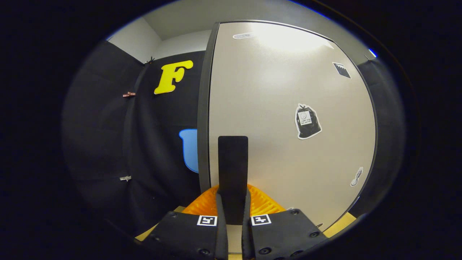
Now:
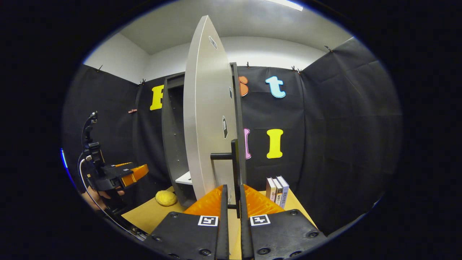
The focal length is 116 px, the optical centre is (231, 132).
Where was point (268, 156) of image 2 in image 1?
hidden
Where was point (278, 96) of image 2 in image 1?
hidden
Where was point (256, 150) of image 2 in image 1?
hidden
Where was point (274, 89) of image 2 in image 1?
hidden
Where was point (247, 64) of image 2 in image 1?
hidden
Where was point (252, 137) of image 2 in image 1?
hidden
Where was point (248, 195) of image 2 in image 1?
on the gripper
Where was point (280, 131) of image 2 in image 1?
hidden
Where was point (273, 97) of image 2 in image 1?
hidden
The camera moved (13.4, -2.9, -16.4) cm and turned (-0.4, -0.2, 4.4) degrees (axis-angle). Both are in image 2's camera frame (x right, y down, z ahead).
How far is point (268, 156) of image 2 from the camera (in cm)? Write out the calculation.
In image 1: hidden, so can't triangulate
Estimated depth: about 102.0 cm
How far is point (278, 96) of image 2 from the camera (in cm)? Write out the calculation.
In image 1: hidden, so can't triangulate
Estimated depth: about 102.0 cm
